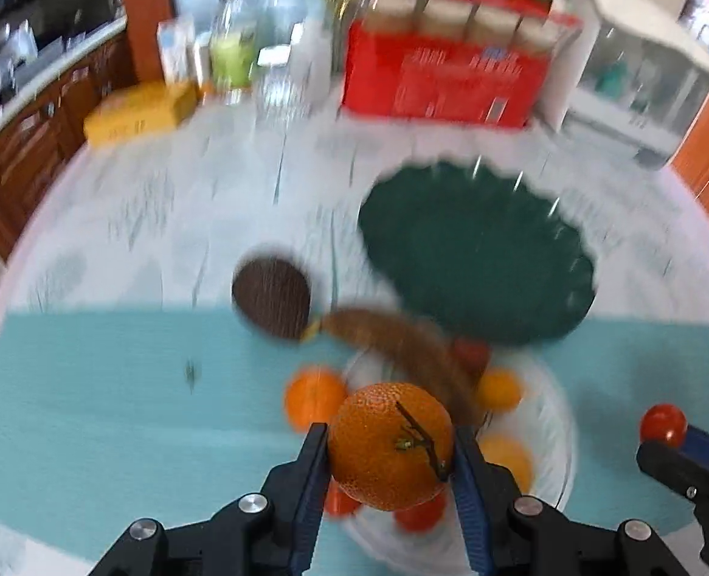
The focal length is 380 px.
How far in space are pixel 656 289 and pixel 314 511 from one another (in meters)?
0.474

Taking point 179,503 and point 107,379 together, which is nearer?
point 179,503

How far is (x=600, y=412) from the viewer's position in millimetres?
264

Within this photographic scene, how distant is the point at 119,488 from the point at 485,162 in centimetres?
53.9

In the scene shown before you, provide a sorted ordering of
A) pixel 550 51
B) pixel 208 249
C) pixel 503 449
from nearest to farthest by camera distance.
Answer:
pixel 503 449 < pixel 208 249 < pixel 550 51

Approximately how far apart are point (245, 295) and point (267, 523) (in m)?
0.207

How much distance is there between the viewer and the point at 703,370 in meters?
0.288

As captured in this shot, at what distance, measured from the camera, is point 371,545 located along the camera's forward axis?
8.13 inches

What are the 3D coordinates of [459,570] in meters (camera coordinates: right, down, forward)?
(0.069, 0.191, 0.194)

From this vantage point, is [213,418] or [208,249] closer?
[213,418]

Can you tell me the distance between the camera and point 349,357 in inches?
11.43

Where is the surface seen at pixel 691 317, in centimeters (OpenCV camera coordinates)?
(42.6, 1.9, 33.3)

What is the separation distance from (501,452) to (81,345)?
36.9cm

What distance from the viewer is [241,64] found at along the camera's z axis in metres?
0.503

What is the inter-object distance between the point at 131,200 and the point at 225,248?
0.178 metres

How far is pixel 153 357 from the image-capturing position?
0.928 ft

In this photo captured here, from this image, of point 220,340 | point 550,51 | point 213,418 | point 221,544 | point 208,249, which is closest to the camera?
point 221,544

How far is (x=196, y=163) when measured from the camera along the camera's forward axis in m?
0.440

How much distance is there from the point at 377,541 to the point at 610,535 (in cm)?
19.5

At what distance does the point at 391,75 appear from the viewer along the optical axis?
43.6 centimetres

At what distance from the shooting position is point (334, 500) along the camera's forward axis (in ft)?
0.680

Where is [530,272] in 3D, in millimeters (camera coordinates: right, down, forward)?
(173, -20, 342)

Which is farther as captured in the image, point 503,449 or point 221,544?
point 503,449
